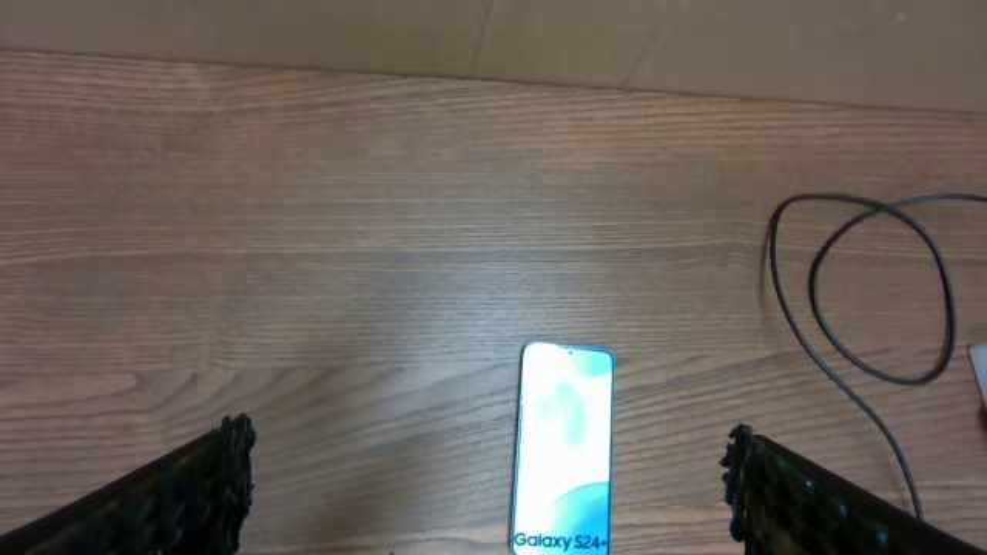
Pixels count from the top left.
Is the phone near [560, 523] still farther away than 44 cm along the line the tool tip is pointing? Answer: no
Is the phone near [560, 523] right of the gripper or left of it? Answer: Right, I think.
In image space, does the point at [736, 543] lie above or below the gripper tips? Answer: In the 2D image, the point at [736, 543] is below the gripper tips.
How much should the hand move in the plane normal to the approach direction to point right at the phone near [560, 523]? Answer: Move 4.9 cm to the right and 25.7 cm down.
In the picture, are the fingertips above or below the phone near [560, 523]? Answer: The fingertips appear above the phone near [560, 523] in the picture.
